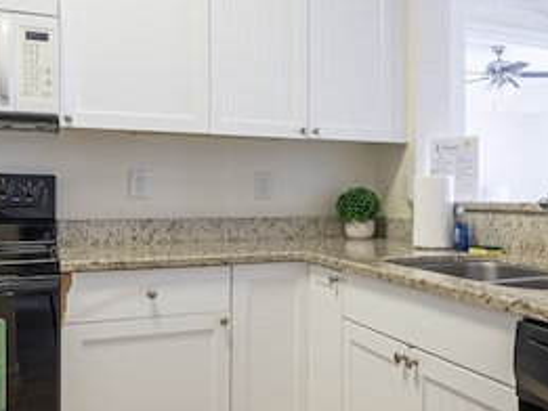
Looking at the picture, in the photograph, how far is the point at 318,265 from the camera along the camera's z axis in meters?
2.09

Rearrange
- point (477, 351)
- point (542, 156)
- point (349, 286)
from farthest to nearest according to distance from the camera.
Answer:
1. point (542, 156)
2. point (349, 286)
3. point (477, 351)

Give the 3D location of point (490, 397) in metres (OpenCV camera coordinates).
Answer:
(0.46, 0.41, 1.24)

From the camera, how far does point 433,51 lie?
2.63m

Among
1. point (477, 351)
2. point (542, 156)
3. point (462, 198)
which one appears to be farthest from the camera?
point (542, 156)

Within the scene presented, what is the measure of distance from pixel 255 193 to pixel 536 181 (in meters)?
3.02

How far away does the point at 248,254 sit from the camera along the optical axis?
213cm

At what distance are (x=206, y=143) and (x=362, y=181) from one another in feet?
2.49

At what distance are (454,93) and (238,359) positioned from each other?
1.56m

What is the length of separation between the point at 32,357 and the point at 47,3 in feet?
3.75

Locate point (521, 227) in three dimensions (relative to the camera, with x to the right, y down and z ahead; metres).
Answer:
(0.86, 0.08, 1.99)

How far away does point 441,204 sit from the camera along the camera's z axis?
7.31 feet

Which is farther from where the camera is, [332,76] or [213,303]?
[332,76]

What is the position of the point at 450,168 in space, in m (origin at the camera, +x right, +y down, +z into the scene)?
(0.72, -0.15, 2.37)

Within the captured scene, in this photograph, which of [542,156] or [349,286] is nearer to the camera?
[349,286]

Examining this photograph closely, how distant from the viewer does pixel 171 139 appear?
104 inches

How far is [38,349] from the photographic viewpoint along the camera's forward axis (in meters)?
1.88

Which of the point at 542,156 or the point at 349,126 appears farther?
the point at 542,156

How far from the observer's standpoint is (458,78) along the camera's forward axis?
2.81 meters

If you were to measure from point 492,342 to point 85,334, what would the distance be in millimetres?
1277

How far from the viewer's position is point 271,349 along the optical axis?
2166mm

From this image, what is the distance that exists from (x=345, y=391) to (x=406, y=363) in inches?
17.2

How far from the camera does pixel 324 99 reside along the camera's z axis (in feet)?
8.32
